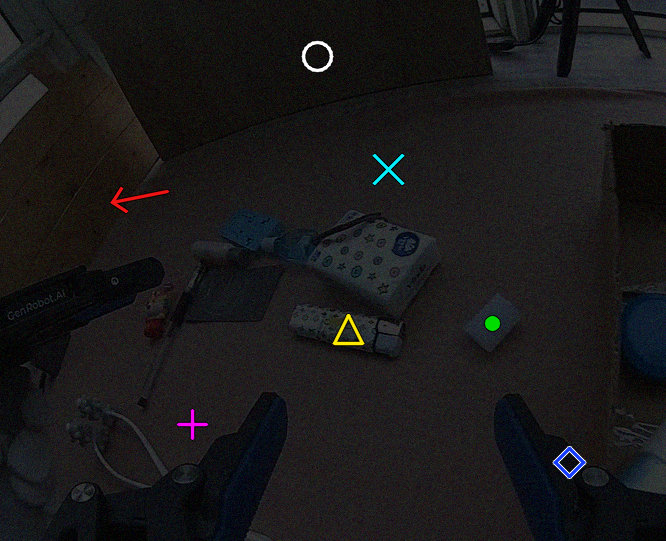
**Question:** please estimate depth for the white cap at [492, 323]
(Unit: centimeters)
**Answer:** 19.6 centimeters

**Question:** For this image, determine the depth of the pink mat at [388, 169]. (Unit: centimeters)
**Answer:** 32.6 centimeters

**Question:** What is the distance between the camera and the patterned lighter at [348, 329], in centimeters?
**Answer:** 23.6 centimeters

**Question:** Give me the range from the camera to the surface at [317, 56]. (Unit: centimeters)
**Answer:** 41.7 centimeters

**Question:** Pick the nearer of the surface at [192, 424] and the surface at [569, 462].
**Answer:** The surface at [569, 462]

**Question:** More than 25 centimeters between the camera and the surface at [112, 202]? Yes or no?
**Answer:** Yes

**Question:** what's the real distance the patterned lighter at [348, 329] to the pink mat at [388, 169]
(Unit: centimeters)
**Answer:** 15.9 centimeters

